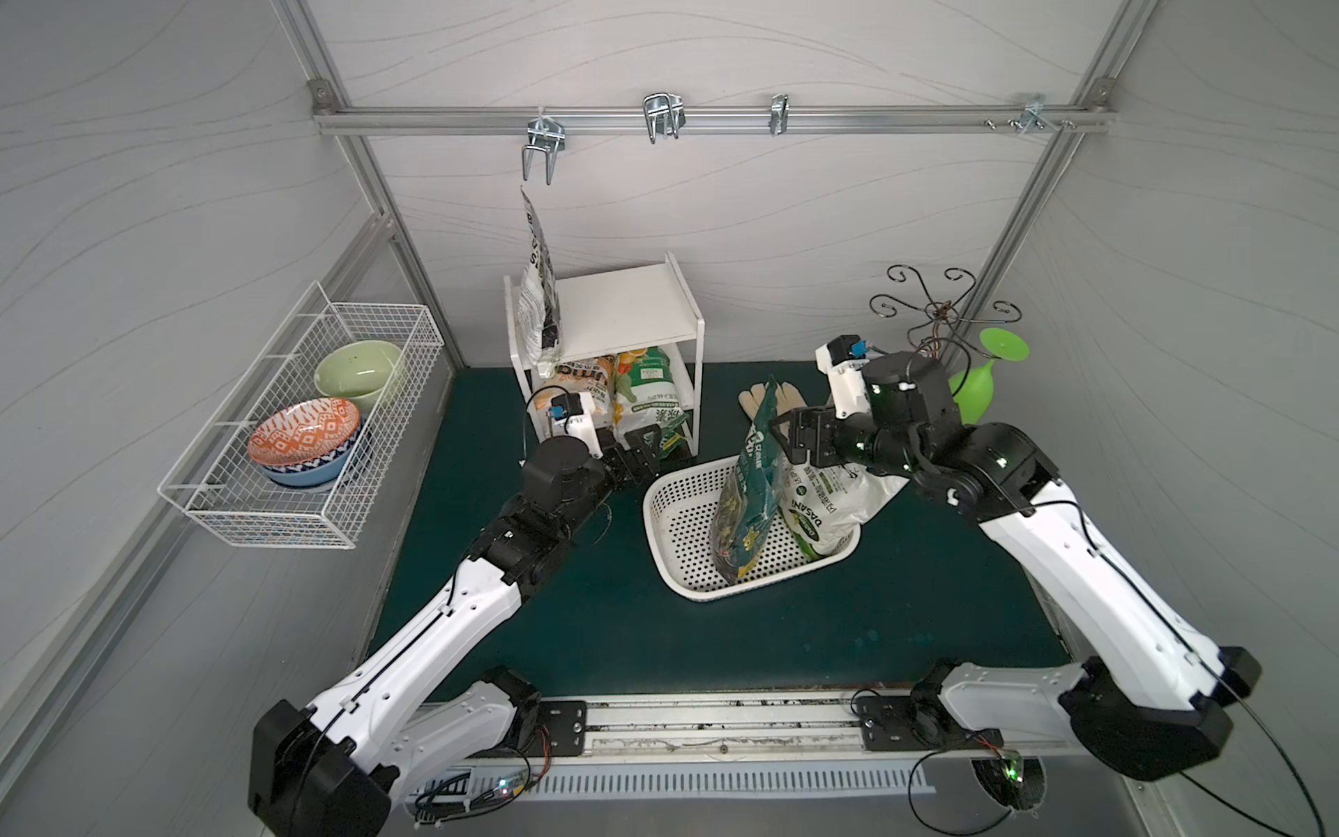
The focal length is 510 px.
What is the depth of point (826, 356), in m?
0.59
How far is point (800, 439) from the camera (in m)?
0.58
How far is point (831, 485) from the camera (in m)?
0.87
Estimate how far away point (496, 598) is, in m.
0.49
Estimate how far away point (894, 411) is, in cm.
47.2
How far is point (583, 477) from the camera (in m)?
0.55
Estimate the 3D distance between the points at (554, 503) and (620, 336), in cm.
33.5
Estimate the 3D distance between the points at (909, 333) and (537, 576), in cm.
66.1
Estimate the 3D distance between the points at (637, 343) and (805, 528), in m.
0.43
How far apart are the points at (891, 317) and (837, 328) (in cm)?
35.1
